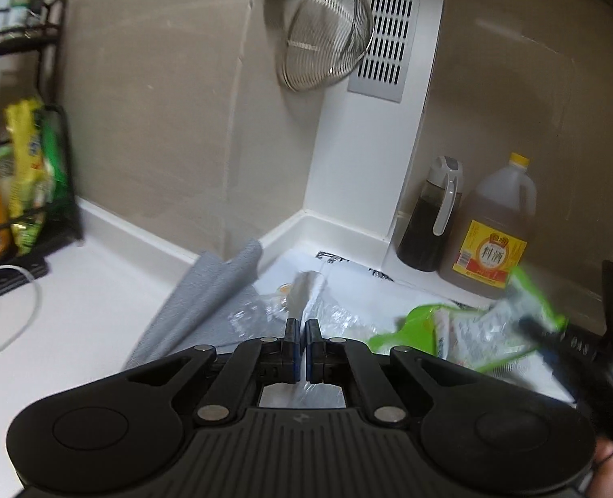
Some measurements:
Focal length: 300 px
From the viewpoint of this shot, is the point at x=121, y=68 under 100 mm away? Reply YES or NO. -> NO
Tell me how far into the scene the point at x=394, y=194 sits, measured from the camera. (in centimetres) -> I'd say 44.4 cm.
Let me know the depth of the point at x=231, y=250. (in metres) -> Estimated at 0.330 m.
